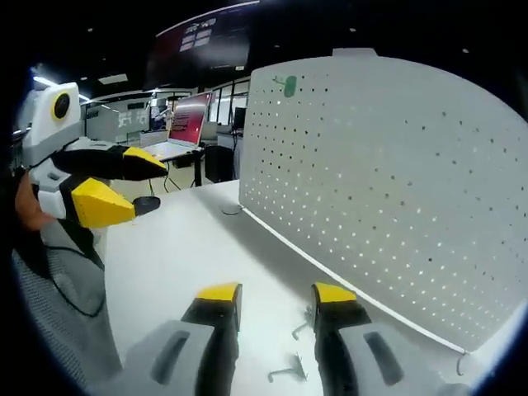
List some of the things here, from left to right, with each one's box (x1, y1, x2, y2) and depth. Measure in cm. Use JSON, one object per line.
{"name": "laptop", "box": [143, 92, 211, 162], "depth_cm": 64.2}
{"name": "large display screen", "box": [169, 92, 211, 144], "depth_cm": 64.7}
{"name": "green pegboard hook", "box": [273, 76, 297, 97], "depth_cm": 26.8}
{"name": "metal pegboard hook", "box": [292, 306, 314, 340], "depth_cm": 22.2}

